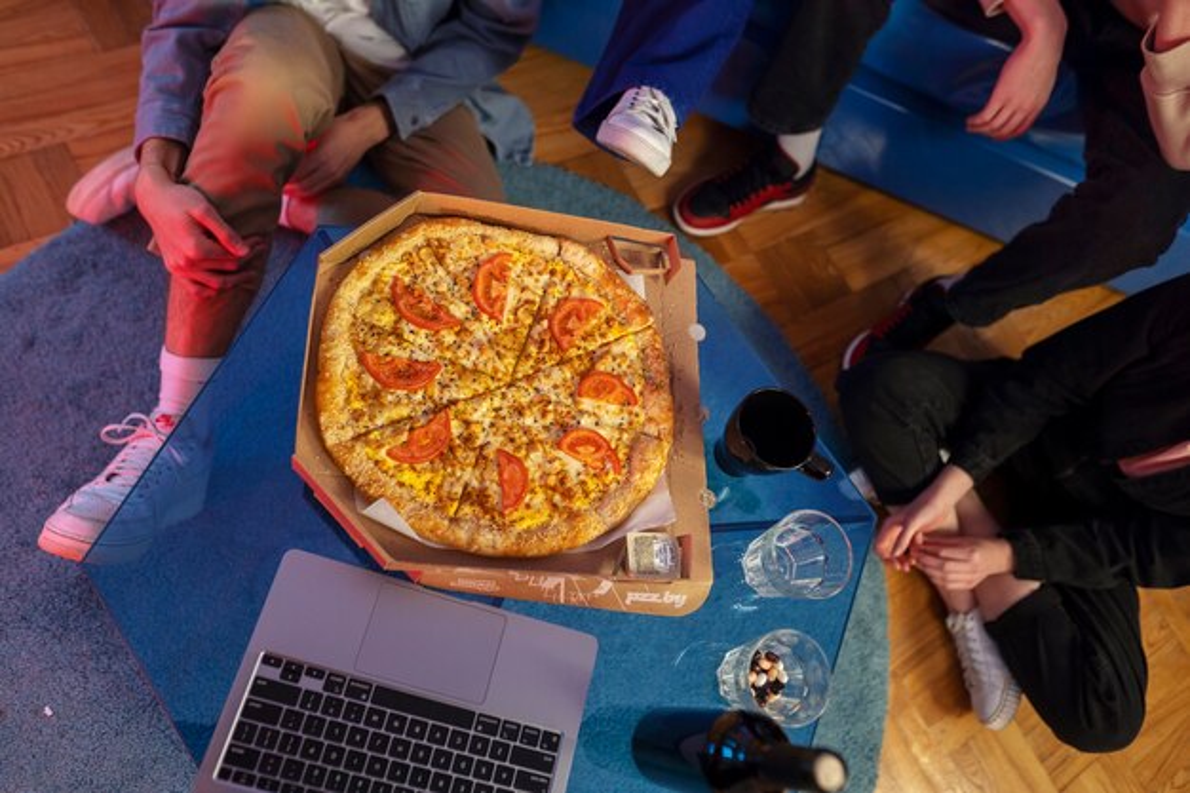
Q: Which object, the pizza at <495, 388> or pixel <926, 236>, has more distance to the camera?
A: pixel <926, 236>
Q: Depth to the red and black sneaker at <742, 193>, please.
A: approximately 1.738m
Q: Depth difference? pixel <1063, 558> vs. the black mug at <770, 438>.
A: approximately 0.208m
Q: Guess how far the pizza slice at <386, 383> is from the lens.
A: approximately 1.108m
Q: Depth reading at pixel <244, 491>?
A: approximately 1.125m
Q: Roughly how far is the black mug at <770, 438> from the red and black sneaker at <742, 193> in the actual scene?
A: approximately 0.705m
Q: How far away does pixel <502, 329> sit from the point where this was shot?
A: approximately 1.178m
